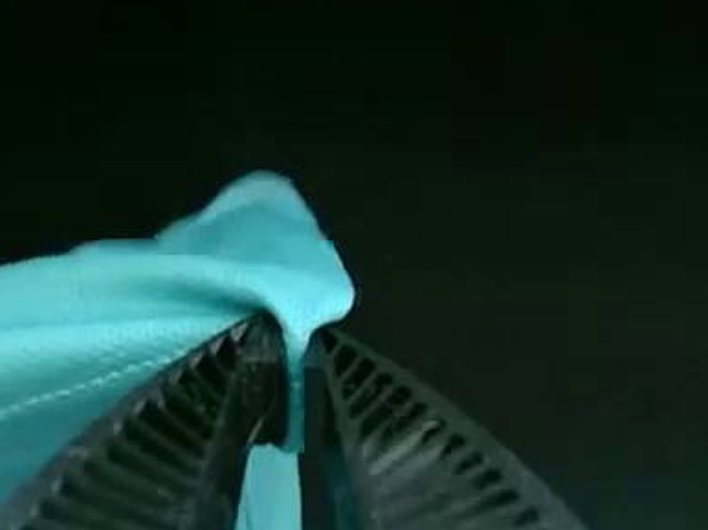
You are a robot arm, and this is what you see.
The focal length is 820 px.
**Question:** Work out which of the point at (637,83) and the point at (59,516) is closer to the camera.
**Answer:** The point at (59,516)

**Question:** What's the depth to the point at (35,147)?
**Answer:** 10.5 inches

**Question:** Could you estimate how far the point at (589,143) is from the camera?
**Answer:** 11.7 inches

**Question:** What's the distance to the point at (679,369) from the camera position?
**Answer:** 11.1 inches

